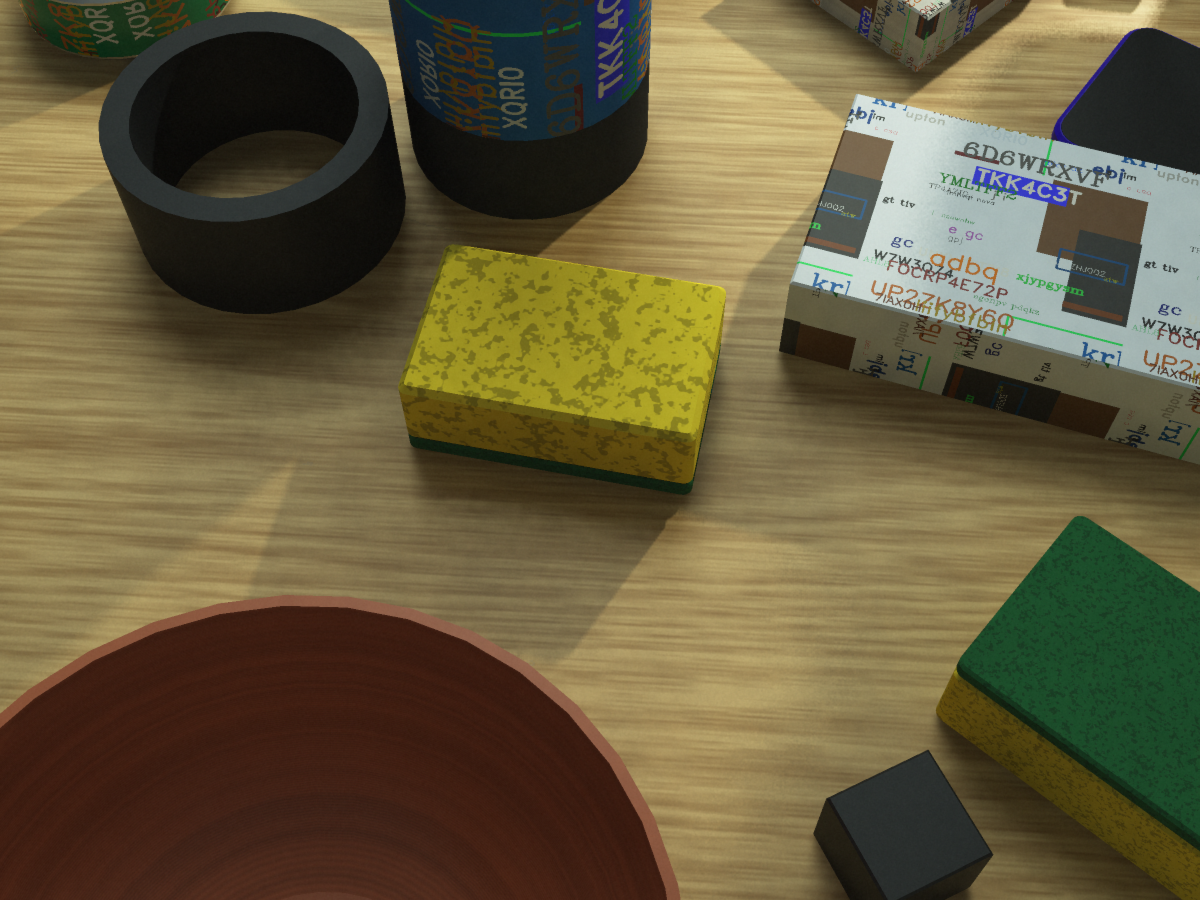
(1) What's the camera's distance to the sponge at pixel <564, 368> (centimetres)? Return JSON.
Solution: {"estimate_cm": 45.3}
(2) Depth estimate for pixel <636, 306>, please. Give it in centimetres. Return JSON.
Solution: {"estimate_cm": 46.5}
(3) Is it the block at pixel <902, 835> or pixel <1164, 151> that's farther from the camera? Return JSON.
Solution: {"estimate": "pixel <1164, 151>"}
